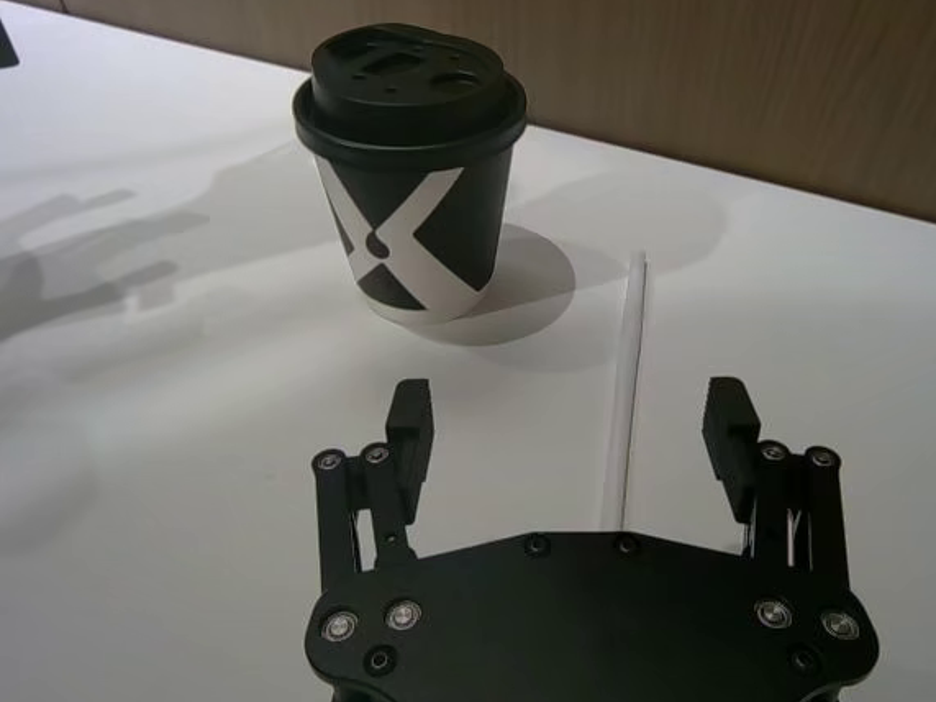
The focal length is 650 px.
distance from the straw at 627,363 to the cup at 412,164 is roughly 5.1 in
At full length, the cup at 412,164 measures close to 4.7 in.
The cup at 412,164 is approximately 3.1 in in width.
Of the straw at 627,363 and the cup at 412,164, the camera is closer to the cup.
